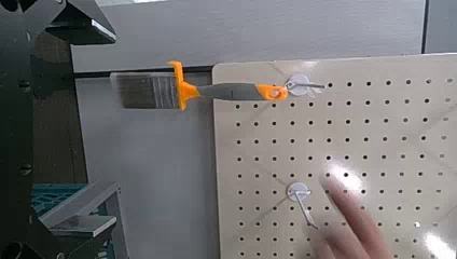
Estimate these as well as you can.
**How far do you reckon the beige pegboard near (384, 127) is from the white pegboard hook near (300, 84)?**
I get 14.9 cm.

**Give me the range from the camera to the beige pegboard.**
About 36.2 cm from the camera.

